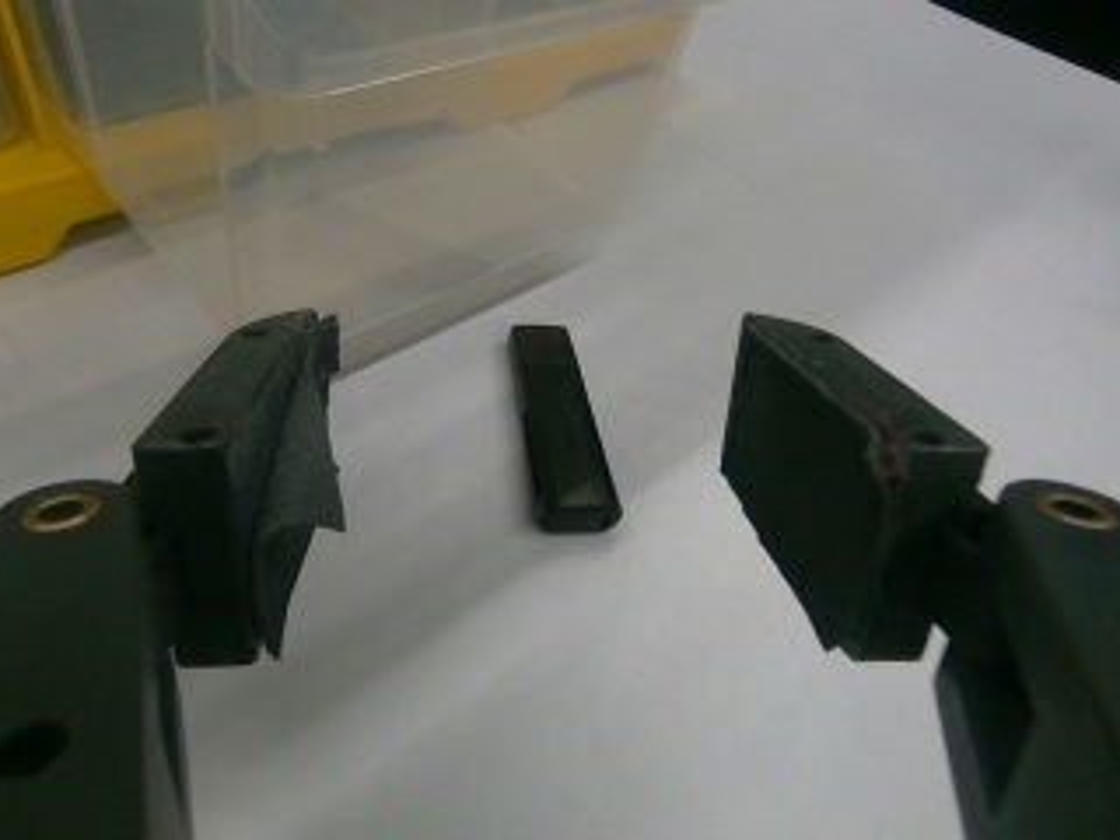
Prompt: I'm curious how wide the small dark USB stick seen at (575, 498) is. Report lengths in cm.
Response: 1.6

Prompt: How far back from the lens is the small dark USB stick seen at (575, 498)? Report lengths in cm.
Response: 16.7

